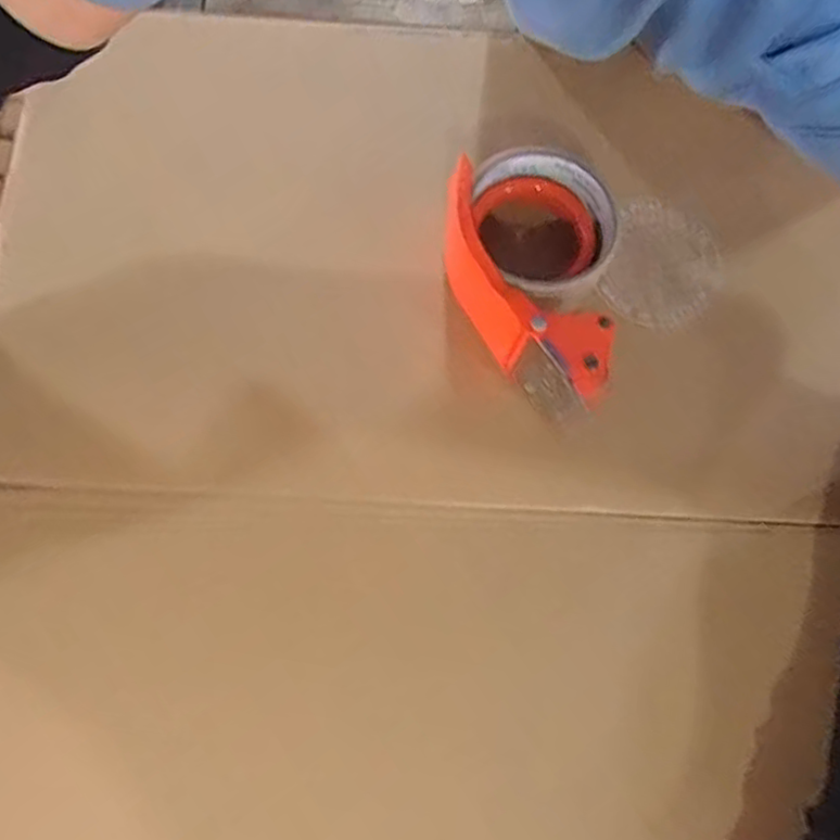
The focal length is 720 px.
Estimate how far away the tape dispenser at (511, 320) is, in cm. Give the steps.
Endpoints: (511, 177), (555, 420)
True size: about 13.2 cm
Apparent size = sqrt((555 - 511)^2 + (420 - 177)^2) = 247 px
Depth = focal length * true size / apparent size = 720 * 13.2 / 247 = 38.5 cm
